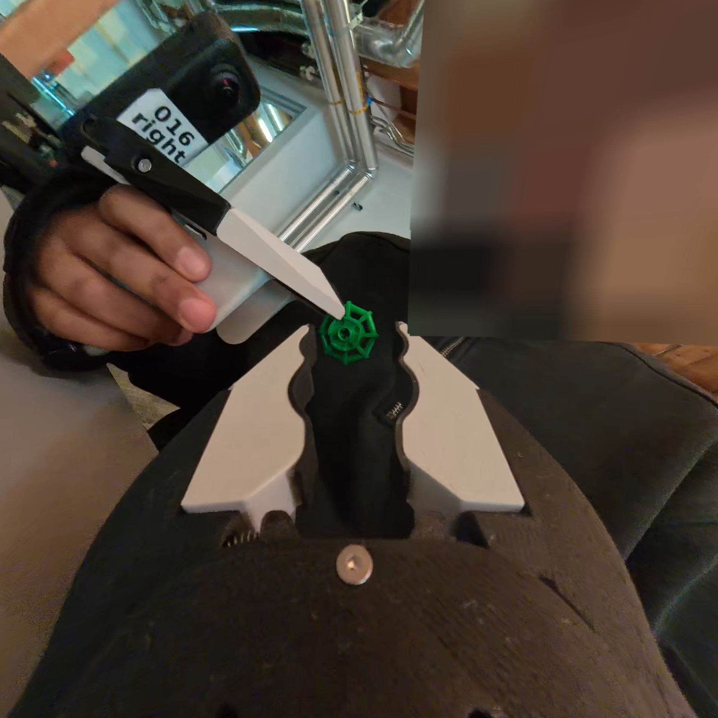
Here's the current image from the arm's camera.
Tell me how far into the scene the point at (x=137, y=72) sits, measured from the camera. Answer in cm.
15.9 centimetres
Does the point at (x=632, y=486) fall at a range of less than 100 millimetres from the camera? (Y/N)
N
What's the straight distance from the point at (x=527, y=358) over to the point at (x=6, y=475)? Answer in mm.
314 millimetres
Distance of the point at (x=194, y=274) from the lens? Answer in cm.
13.7 centimetres
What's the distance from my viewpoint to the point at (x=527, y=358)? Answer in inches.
10.0 inches
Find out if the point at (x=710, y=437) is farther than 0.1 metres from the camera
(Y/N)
Y
